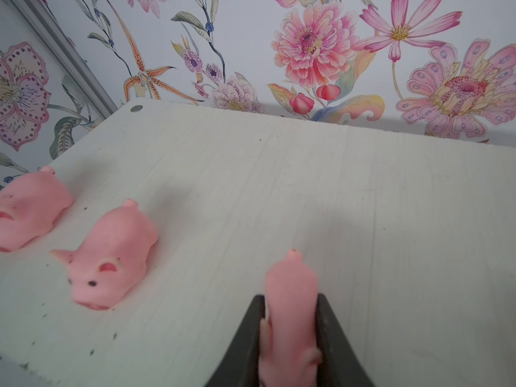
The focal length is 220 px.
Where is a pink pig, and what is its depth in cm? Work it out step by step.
Position in the image: (106, 266)
Edges: (90, 230), (130, 288)
Size in pixels = sqrt((130 - 90)^2 + (288 - 230)^2) = 70 px
Real size ≈ 3.4 cm
Depth = focal length * real size / size in pixels = 220 * 3.4 / 70 = 10.7 cm
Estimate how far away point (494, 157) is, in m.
0.153
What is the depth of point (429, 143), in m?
0.166
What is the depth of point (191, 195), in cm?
15.2
